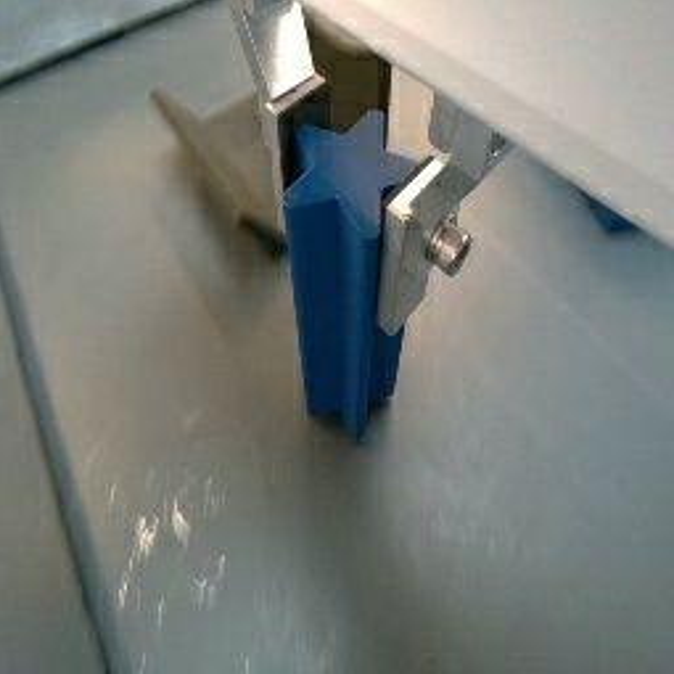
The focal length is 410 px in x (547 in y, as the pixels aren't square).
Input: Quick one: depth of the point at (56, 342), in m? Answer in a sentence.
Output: The point at (56, 342) sits 0.225 meters from the camera.
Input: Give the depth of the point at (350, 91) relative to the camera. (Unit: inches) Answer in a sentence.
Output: The distance from the camera to the point at (350, 91) is 10.0 inches.
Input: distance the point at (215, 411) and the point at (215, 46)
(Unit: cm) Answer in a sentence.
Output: Taking depth into account, the point at (215, 411) and the point at (215, 46) are 28.1 centimeters apart.
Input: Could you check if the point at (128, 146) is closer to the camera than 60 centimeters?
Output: Yes
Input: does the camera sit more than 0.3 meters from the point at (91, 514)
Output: No
